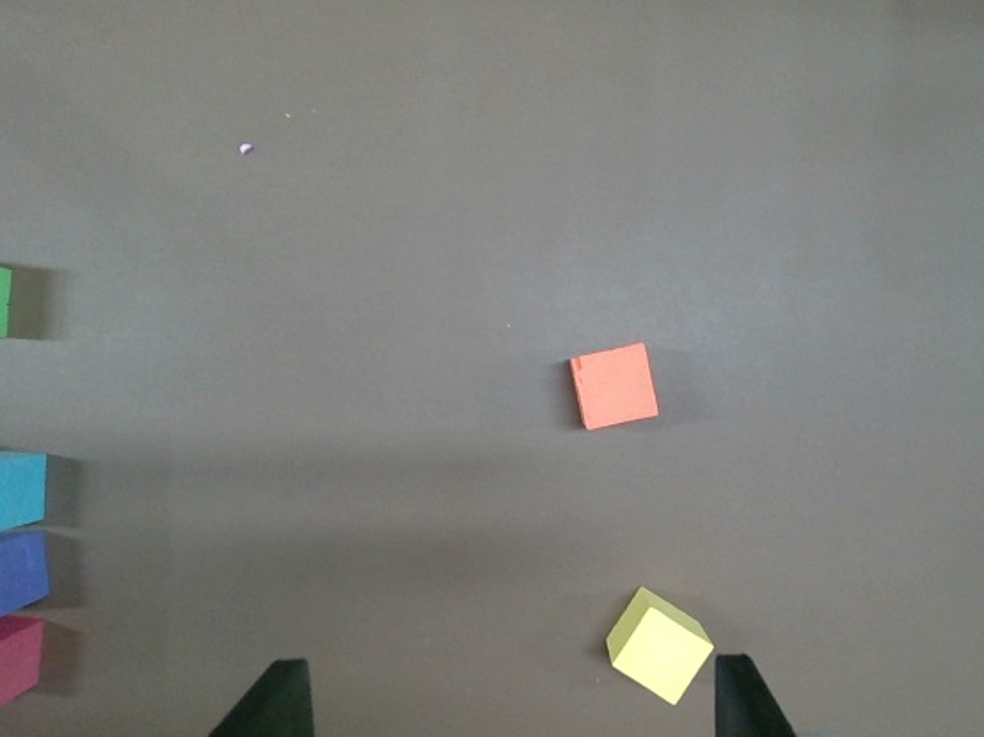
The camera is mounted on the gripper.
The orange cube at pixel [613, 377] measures 59 millimetres across.
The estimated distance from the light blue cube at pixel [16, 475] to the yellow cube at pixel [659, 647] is 550 millimetres.
